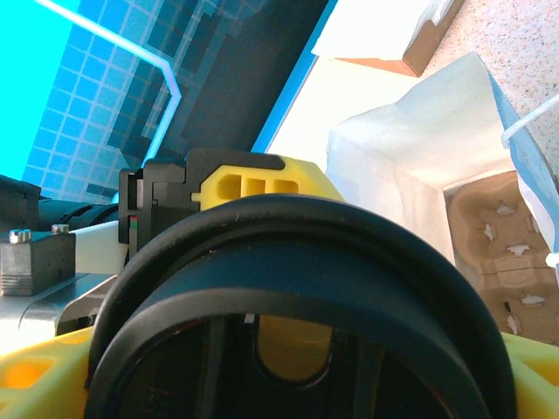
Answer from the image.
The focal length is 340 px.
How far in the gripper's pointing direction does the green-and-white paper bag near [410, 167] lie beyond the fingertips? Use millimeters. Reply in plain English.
About 257 millimeters.
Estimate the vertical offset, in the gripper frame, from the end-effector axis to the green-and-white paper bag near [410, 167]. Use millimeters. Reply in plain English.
Shift 37 millimeters down.
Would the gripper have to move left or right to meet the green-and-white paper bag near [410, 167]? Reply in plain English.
That's right.
